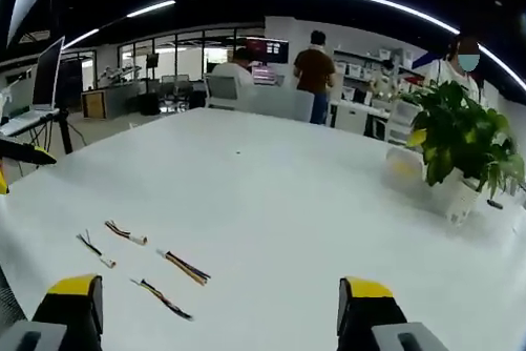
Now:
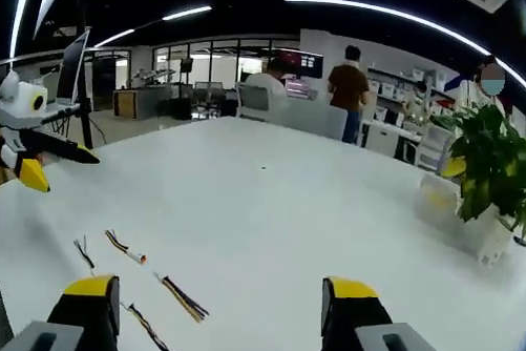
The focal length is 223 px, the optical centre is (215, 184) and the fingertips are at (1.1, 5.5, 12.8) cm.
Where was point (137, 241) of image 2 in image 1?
[137, 226]
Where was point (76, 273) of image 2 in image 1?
[83, 263]
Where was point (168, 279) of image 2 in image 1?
[170, 253]
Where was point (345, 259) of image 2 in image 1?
[324, 229]
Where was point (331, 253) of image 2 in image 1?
[310, 224]
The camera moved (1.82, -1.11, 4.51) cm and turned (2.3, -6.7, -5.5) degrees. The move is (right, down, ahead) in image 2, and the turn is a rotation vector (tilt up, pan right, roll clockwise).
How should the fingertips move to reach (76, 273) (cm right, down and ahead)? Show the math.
Same point in image 1: (83, 263)
Lens distortion: too large to triangulate
Depth: about 22.6 cm
Right of the camera: about -17.8 cm
Down from the camera: about 11.4 cm
Offset = (right, down, depth) - fingertips = (-17.8, 11.4, 22.6) - (1.1, 5.5, 12.8) = (-18.9, 5.9, 9.8) cm
Between the fingers? no
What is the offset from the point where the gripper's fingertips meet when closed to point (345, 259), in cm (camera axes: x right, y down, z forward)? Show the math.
Same point in image 1: (324, 229)
Lens distortion: too large to triangulate
Depth: about 27.1 cm
Right of the camera: about 19.0 cm
Down from the camera: about 10.9 cm
Offset = (right, down, depth) - fingertips = (19.0, 10.9, 27.1) - (1.1, 5.5, 12.8) = (17.9, 5.4, 14.3) cm
Between the fingers? no
